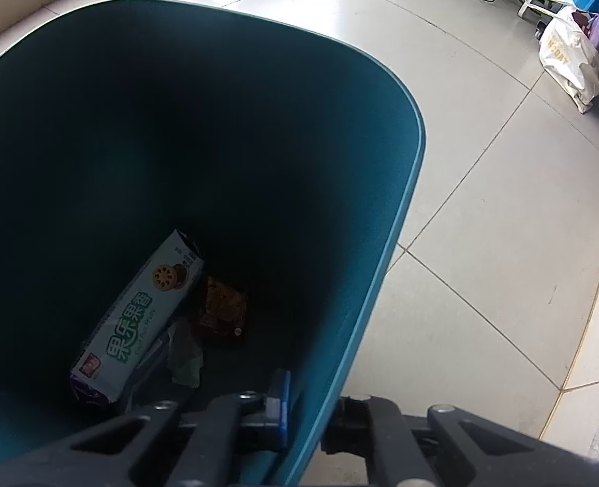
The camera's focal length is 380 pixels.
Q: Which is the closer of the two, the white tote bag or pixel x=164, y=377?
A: pixel x=164, y=377
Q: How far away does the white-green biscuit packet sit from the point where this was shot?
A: 30.7cm
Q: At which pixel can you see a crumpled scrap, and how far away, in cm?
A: x=184, y=356, 32.5cm
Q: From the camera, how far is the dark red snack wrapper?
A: 34.3cm
